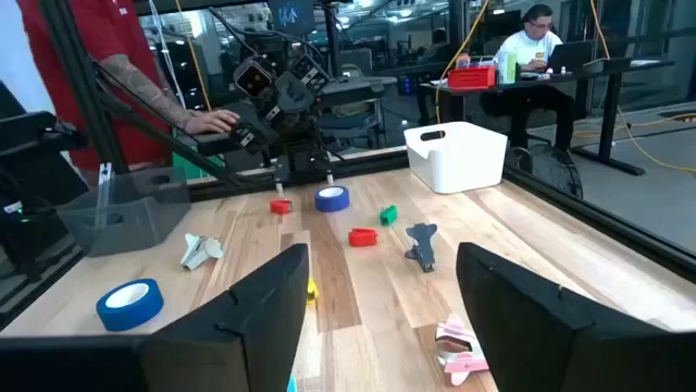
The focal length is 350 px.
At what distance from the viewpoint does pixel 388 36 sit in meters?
3.55

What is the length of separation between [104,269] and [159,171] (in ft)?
0.77

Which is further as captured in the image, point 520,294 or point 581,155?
point 581,155

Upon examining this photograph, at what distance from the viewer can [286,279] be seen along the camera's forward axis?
81 mm

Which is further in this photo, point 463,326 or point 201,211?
point 201,211

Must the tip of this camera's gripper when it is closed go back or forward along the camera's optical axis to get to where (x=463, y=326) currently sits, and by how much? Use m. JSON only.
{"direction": "forward", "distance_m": 0.210}

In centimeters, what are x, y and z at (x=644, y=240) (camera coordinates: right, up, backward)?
(32.2, -4.9, -38.5)

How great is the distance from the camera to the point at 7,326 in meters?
0.41

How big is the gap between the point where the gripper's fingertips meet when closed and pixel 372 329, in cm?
24.9

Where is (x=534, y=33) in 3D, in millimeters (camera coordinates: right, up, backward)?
(1394, 1257, -2690)

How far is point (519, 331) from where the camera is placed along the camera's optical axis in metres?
0.07

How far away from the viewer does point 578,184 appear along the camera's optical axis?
1.81 m

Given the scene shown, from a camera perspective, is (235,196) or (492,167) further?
(235,196)

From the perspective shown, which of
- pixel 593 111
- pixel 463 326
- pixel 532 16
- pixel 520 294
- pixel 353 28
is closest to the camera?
pixel 520 294

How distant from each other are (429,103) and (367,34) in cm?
97.1

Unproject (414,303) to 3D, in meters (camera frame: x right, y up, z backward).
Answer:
(0.062, -0.110, -0.360)

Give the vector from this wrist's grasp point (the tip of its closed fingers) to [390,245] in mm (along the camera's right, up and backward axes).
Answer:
(39, -48, -364)

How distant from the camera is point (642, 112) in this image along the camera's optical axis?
3.94m

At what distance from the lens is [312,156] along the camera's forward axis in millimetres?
749

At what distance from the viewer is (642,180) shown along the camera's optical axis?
246.0 centimetres

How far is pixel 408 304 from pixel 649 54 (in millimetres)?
4975

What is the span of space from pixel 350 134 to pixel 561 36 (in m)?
2.33

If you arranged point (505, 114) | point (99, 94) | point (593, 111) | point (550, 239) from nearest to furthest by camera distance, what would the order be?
point (550, 239) → point (99, 94) → point (505, 114) → point (593, 111)

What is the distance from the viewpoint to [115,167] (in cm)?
68.8

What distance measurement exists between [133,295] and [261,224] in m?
0.22

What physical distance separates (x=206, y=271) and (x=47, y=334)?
0.17 m

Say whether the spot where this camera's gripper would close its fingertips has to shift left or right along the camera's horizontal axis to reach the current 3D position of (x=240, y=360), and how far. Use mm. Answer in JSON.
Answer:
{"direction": "left", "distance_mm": 29}
